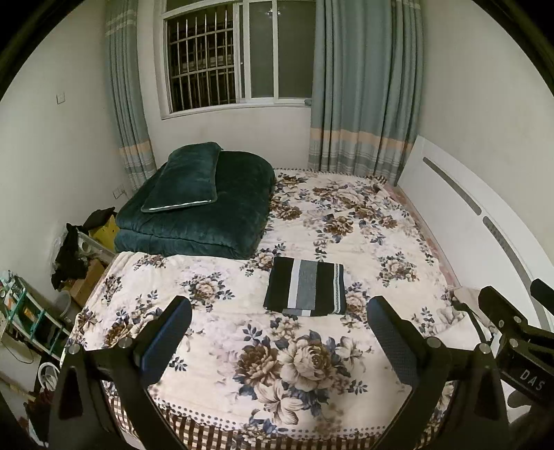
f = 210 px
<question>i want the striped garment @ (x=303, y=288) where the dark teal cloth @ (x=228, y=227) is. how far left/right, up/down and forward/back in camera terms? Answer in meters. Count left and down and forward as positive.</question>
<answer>[+0.296, -0.222, +0.125]</answer>
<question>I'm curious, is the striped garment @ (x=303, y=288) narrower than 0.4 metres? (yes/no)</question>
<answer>Yes.</answer>
